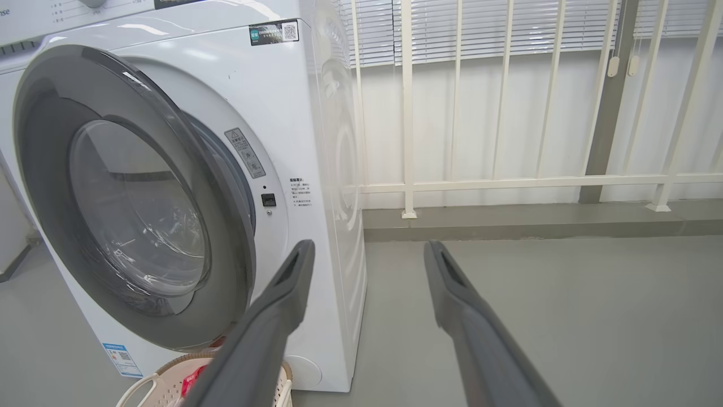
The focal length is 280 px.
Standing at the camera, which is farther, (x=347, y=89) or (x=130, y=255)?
(x=347, y=89)

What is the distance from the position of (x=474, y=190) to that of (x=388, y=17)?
0.908 metres

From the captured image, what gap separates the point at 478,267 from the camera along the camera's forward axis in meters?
1.072

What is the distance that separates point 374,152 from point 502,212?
712 mm

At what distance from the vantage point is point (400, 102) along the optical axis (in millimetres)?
1359

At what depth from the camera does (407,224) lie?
1342 millimetres

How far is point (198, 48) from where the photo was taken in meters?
0.374

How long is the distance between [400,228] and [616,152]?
1102 mm

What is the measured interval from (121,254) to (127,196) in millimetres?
113

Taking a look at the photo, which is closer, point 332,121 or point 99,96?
point 99,96

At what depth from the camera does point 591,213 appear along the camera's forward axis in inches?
49.24

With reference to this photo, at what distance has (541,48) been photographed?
1.162m

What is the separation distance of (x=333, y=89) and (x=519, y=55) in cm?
112.2

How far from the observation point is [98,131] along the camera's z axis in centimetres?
42.5

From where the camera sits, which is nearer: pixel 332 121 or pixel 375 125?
pixel 332 121

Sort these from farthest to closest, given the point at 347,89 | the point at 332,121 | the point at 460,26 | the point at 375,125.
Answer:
the point at 375,125, the point at 460,26, the point at 347,89, the point at 332,121

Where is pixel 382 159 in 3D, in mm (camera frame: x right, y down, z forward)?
(123, -336, 1470)

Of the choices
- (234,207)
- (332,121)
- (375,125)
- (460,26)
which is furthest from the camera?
(375,125)

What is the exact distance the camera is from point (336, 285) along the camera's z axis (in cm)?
51.2

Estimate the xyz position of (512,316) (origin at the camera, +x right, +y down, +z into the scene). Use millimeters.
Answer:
(455, 277, 813)

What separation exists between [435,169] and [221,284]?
4.192 ft

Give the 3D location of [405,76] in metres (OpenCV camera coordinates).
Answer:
(0.199, -0.618, 1.169)

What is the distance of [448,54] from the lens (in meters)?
1.214
